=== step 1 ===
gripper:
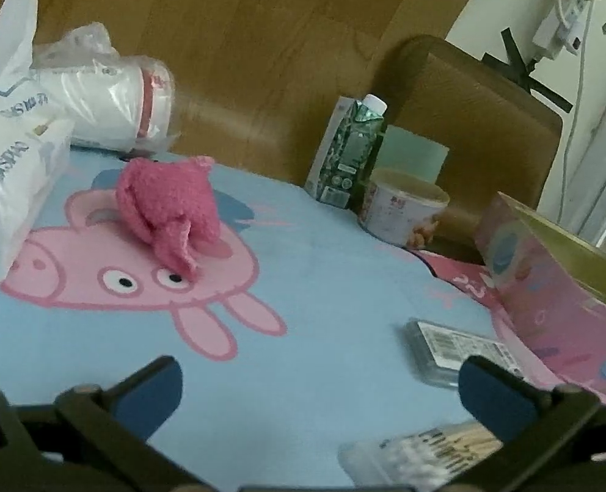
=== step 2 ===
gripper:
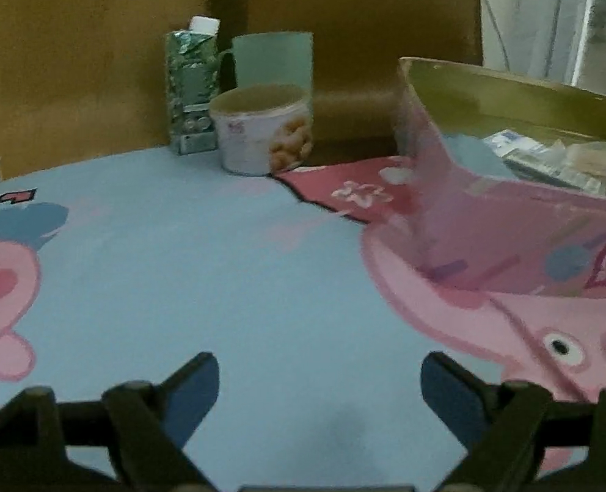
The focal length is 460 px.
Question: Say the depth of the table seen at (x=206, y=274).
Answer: 0.248 m

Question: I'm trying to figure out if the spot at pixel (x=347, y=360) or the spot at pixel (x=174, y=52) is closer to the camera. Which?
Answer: the spot at pixel (x=347, y=360)

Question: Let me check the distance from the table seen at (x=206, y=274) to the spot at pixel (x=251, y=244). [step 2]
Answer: 0.038 m

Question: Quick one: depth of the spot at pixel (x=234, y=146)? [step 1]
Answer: 0.504 m

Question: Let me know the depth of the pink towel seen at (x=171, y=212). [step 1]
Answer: 0.238 m

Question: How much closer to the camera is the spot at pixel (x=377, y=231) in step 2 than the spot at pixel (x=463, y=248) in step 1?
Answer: 0.233 m

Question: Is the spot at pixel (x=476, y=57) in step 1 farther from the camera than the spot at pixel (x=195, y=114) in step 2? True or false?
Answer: true

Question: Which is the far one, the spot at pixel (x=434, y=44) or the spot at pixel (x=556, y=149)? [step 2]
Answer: the spot at pixel (x=434, y=44)

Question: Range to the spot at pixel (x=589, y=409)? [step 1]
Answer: 0.078 m

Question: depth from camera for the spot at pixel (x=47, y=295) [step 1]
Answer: 0.182 m

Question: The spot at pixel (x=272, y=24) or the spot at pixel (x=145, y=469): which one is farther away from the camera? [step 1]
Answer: the spot at pixel (x=272, y=24)

